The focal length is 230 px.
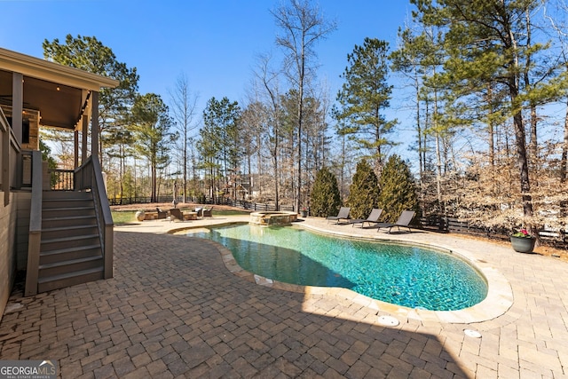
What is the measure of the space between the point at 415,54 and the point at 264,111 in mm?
11262

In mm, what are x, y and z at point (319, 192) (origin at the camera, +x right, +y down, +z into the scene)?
(2255, 171, 14711)

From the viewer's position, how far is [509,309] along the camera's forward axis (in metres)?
3.30

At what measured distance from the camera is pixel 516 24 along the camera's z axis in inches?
322

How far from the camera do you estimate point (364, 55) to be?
14.8 metres

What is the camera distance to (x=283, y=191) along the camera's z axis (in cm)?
2264

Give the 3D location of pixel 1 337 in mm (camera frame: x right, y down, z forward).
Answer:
(-3001, 1574, 2428)

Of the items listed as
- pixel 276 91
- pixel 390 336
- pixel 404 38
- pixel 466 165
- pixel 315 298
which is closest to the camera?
pixel 390 336

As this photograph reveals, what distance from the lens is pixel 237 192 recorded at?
30844mm

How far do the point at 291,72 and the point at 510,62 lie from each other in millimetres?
11280

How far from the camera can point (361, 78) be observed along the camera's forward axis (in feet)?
49.4

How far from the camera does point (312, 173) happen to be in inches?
806

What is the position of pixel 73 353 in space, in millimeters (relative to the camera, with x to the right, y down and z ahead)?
(-2049, 1596, 2223)

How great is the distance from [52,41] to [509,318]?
912 inches

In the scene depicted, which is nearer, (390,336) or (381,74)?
(390,336)

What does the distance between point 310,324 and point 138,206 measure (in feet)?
66.4

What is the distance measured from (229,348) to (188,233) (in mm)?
8134

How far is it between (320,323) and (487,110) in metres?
8.95

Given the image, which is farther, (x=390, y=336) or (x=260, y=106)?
(x=260, y=106)

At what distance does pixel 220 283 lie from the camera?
13.3 feet

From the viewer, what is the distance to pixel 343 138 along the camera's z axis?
20125mm

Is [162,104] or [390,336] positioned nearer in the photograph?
[390,336]

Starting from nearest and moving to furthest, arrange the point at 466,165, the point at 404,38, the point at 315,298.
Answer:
the point at 315,298
the point at 466,165
the point at 404,38
